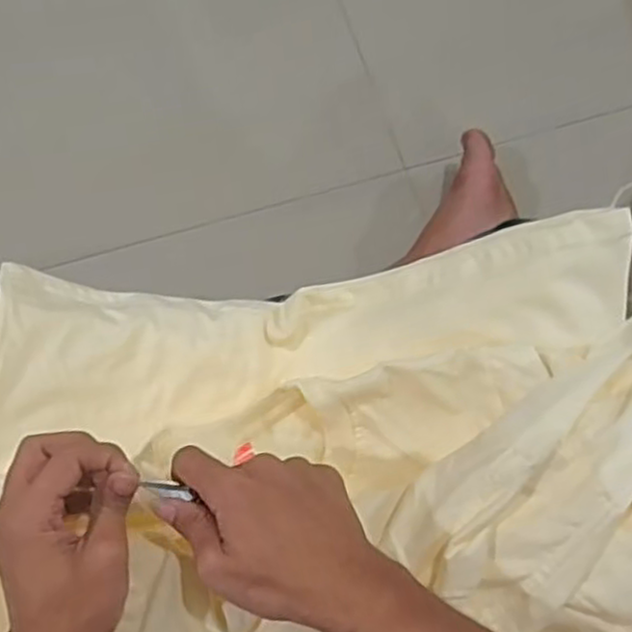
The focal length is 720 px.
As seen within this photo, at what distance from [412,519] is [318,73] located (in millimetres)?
540

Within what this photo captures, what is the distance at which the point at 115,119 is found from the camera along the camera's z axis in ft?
2.733

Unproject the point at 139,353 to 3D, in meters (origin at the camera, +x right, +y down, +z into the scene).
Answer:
(-0.136, 0.030, 0.541)

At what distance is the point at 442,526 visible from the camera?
46.0 cm

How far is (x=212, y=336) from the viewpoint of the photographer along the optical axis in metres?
0.565

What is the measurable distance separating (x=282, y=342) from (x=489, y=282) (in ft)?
0.546

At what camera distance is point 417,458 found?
0.533 meters

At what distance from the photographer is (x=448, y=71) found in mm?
813

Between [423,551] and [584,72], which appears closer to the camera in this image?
[423,551]

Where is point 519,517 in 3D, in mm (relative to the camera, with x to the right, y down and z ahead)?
(130, 132, 465)

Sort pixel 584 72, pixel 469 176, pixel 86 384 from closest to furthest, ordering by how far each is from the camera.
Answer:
pixel 86 384 < pixel 469 176 < pixel 584 72

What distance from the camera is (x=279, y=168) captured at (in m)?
0.792

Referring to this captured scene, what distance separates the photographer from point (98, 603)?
365mm

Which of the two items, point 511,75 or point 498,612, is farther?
point 511,75

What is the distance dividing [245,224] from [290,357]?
0.743ft

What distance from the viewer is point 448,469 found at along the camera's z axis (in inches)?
18.96

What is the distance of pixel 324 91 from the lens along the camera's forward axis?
32.47 inches

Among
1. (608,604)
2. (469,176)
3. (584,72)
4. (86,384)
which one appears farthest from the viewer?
(584,72)

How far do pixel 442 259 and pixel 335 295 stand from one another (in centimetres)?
8.9

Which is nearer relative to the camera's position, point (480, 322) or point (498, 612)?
point (498, 612)

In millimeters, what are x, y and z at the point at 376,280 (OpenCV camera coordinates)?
(45, -25, 581)

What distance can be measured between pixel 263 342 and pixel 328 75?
1.232ft

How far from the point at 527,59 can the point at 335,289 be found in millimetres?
374
